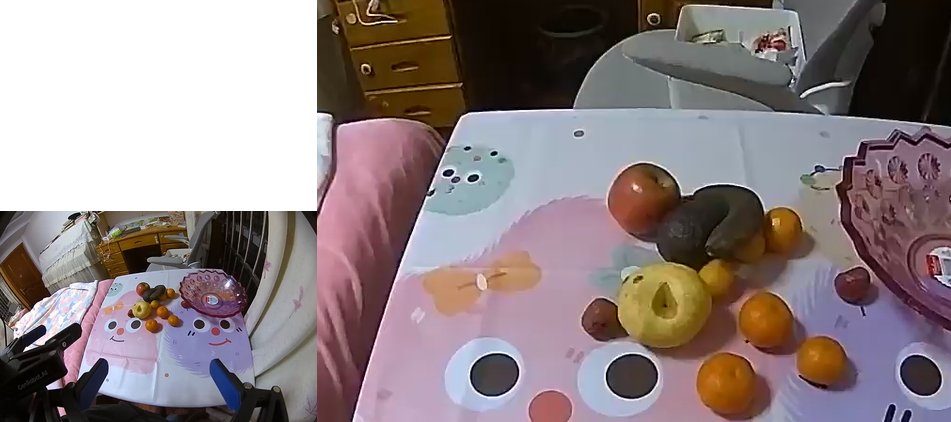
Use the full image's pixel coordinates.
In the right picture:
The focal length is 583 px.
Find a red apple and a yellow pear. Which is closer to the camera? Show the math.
Red apple: at (643, 197), depth ≈ 51.8 cm
Yellow pear: at (663, 306), depth ≈ 44.9 cm
Depths: 44.9 < 51.8
Closer: yellow pear
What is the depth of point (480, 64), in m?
1.589
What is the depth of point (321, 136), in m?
0.860
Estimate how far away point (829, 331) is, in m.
0.481
